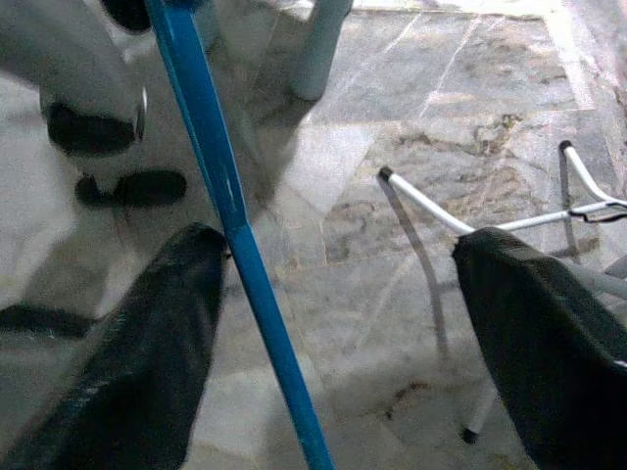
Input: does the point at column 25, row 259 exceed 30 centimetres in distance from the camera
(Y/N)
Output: Y
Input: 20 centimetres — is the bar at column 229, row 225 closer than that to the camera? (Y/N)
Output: Y
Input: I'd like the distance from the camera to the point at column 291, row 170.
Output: ~86.6 centimetres
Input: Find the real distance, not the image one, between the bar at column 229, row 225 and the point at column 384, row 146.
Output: ~88.4 centimetres
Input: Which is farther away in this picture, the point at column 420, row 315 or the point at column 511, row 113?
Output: the point at column 511, row 113
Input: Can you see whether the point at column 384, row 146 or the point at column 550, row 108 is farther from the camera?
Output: the point at column 550, row 108
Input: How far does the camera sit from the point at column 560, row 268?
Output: ~7.2 centimetres
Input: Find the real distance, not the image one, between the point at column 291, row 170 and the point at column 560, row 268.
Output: ~81.2 centimetres
